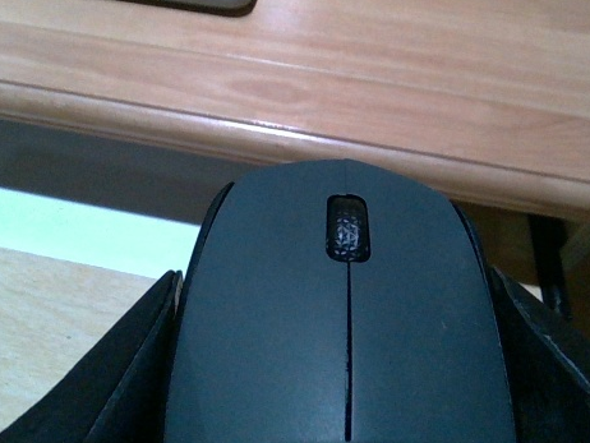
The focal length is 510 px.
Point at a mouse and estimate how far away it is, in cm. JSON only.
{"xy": [336, 344], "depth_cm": 7.8}
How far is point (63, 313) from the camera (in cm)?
20.9
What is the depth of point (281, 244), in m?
0.092
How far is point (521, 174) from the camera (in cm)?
18.2
